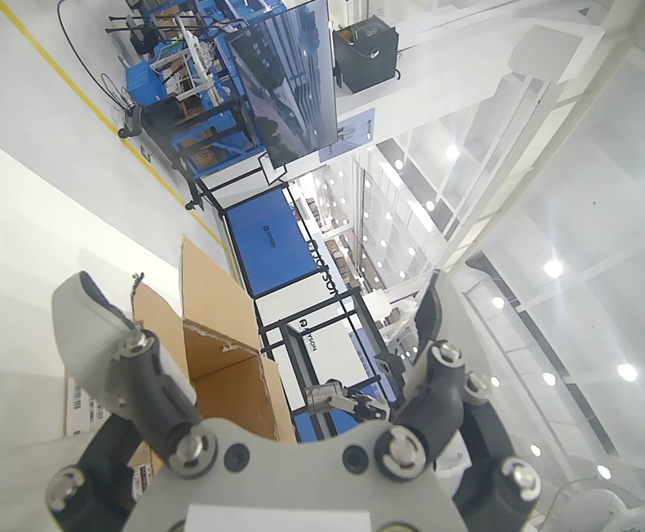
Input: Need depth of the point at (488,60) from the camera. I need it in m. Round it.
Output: ~3.88 metres
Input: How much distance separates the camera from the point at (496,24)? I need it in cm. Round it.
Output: ~371 centimetres
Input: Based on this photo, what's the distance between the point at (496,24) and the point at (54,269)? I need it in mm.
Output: ~5488 millimetres
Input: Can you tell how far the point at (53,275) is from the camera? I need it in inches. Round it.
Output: ~13 inches
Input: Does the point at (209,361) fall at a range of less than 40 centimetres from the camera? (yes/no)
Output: no
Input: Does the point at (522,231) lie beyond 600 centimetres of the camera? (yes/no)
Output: yes
